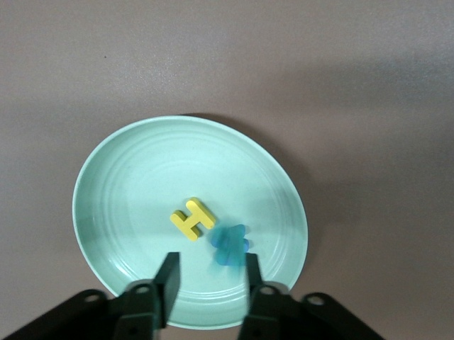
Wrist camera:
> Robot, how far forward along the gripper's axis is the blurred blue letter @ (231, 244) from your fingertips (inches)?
3.1 in.
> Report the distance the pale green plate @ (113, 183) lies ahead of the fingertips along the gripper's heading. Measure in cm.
8.4 cm.
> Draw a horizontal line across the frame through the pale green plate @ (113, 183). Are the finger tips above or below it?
Below.
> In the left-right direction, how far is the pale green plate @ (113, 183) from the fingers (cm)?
Left by 9.3 cm.
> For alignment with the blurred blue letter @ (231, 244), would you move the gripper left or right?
Right.
